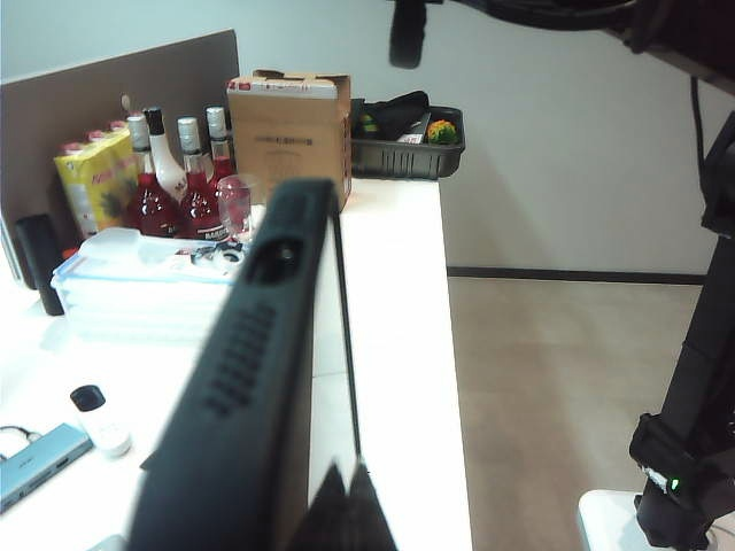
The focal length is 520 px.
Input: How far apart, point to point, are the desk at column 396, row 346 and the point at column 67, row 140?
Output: approximately 0.68 m
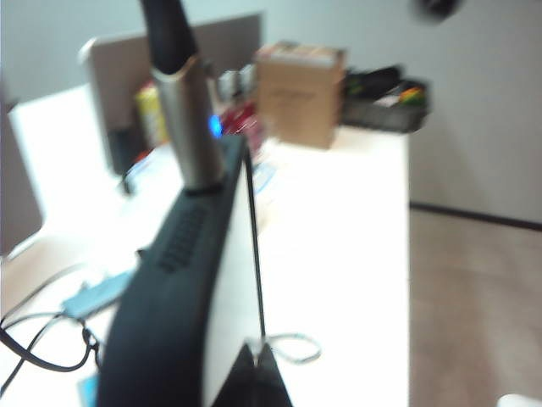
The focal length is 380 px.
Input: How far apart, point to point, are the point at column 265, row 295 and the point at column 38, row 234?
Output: approximately 0.48 m
